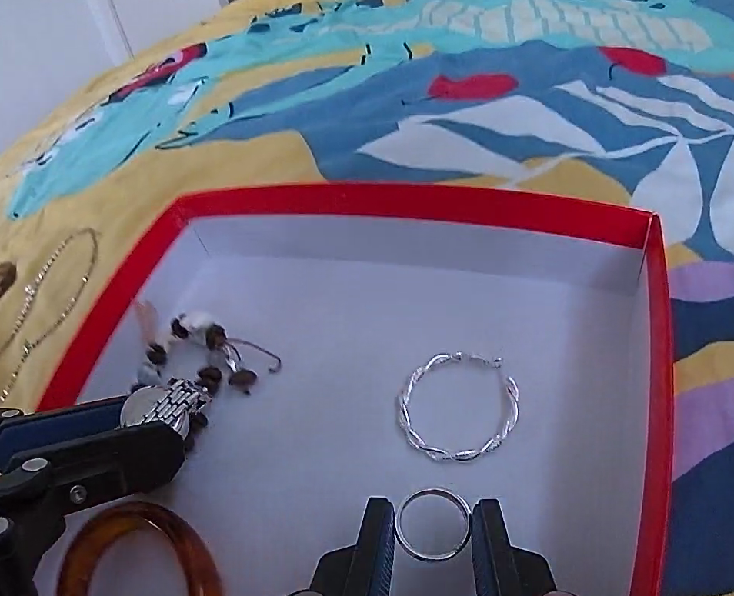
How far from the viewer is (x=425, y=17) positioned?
0.480m

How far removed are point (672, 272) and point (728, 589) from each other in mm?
118

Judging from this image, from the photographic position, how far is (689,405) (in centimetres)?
12.2

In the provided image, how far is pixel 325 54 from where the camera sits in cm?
43.4

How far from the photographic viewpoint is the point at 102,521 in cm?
14.3

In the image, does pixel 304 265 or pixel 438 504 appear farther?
pixel 304 265

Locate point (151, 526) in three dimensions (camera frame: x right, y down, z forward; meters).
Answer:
(-0.079, 0.075, 0.142)

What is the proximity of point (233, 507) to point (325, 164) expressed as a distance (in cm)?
18.5

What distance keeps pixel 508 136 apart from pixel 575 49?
0.580 ft

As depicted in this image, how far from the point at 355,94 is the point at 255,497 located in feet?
0.950

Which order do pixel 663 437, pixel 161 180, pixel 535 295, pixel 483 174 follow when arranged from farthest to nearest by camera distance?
pixel 161 180
pixel 483 174
pixel 535 295
pixel 663 437

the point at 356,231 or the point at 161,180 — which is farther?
the point at 161,180

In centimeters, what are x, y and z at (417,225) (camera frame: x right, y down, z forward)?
(1.8, -2.7, 17.8)

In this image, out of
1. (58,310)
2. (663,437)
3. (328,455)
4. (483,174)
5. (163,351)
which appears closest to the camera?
(663,437)

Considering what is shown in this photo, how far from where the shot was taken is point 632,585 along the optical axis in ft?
0.258

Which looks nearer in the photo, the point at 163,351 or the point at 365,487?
the point at 365,487

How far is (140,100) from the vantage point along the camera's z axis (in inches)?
21.93

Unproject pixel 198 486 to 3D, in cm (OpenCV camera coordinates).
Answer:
(-6.1, 6.2, 14.9)

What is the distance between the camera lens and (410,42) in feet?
1.331

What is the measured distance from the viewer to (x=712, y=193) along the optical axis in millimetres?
183

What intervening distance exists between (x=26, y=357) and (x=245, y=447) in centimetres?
19.3

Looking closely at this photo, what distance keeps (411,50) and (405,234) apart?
11.33 inches

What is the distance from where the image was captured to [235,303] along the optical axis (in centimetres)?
20.4
